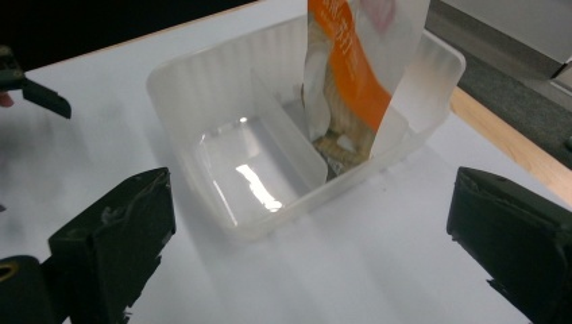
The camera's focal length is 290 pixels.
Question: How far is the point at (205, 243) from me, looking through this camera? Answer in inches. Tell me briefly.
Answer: 9.7 in from the camera.

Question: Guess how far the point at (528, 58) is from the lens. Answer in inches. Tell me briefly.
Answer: That's 52.0 in.

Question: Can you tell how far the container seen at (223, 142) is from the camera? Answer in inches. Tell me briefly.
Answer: That's 12.0 in.

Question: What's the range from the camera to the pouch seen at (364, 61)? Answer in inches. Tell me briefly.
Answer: Roughly 6.7 in.

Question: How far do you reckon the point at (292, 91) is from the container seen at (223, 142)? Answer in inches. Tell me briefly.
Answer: They're about 3.7 in apart.

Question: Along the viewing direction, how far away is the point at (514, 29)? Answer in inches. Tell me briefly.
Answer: 52.2 in.

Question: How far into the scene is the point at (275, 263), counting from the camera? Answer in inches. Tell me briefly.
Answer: I'd estimate 9.3 in.

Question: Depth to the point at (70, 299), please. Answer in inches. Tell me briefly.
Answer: 2.3 in, roughly.

